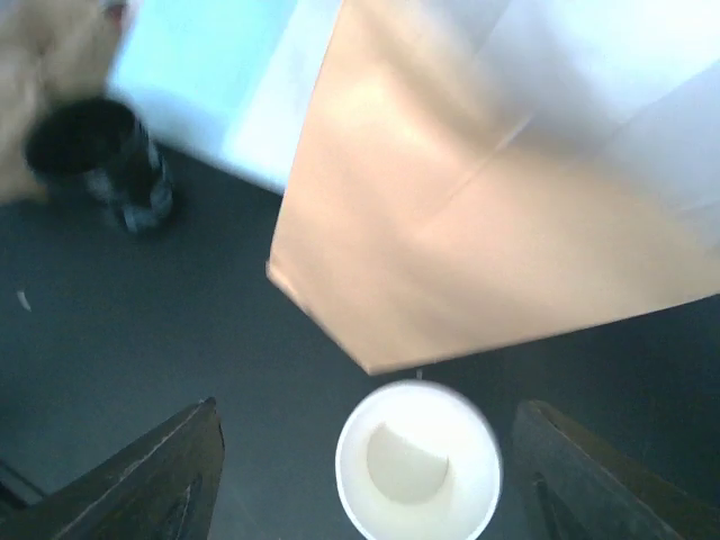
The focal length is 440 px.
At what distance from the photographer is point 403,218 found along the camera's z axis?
0.175m

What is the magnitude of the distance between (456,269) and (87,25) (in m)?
0.451

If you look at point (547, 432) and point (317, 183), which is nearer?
point (547, 432)

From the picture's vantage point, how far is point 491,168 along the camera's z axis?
13.7 centimetres

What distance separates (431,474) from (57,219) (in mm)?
418

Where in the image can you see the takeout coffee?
(107, 159)

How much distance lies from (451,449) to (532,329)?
0.179m

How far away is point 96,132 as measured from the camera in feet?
1.210

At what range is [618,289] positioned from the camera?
0.463 ft

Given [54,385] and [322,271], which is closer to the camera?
[322,271]

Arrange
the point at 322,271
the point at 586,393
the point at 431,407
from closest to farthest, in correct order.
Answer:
the point at 322,271, the point at 431,407, the point at 586,393

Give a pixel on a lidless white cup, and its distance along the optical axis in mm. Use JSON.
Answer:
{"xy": [417, 479], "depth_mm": 323}

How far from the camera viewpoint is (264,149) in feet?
1.300

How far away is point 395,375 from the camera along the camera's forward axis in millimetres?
360

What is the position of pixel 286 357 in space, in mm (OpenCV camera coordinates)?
(-58, 72, 369)

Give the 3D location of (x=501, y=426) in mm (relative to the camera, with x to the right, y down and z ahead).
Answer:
(113, 121, 340)

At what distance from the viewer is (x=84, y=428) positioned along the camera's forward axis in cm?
35.9

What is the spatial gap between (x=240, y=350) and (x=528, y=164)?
302mm

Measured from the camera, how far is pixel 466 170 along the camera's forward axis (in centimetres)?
14.3
